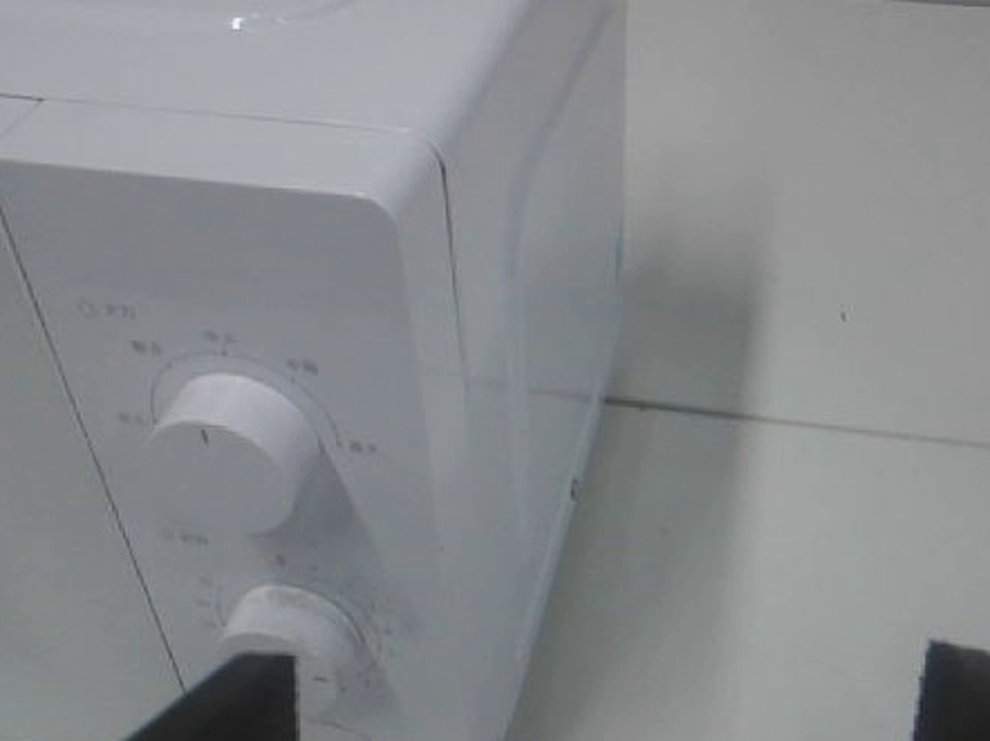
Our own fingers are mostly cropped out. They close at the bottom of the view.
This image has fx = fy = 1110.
sideways move needed to align with the round button at (234, 451)? No need to be exact.
=> The horizontal offset in the image from the tool tip to the round button at (234, 451) is 8cm to the left.
Is the gripper pointing at the microwave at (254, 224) tightly enough, meaning within 4.8cm? Write 1 for yes and 0 for no.
=> 0
how far forward along the gripper's pointing direction is the round button at (234, 451) relative to the finger tips
No need to be exact.
=> The approach depth from the fingertips to the round button at (234, 451) is about 14cm.
With 7cm more along my pointing direction, would I still be short of the microwave? Write 1 for yes and 0 for no.
=> 1
